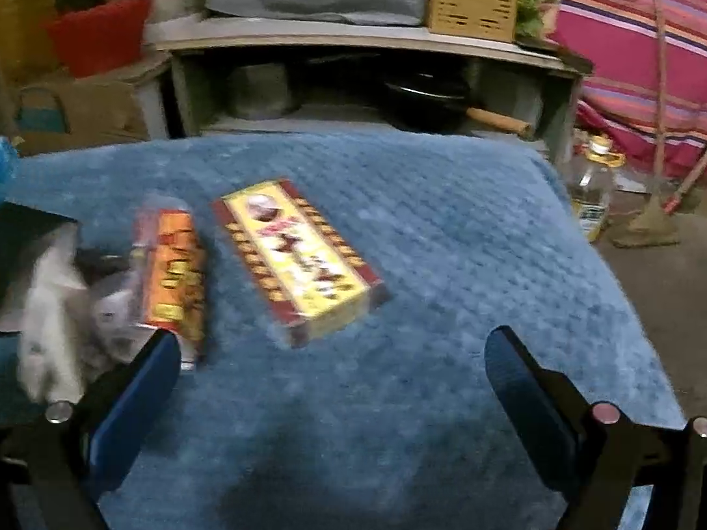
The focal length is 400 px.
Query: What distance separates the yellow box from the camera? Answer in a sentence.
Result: In camera coordinates, the yellow box has a depth of 0.227 m.
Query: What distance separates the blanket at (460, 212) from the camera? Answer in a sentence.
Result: In camera coordinates, the blanket has a depth of 0.282 m.
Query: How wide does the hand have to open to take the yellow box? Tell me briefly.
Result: The yellow box measures 0.056 m across.
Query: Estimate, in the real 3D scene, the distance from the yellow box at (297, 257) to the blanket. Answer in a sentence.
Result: Going straight from the yellow box to the blanket covers 0.129 m.
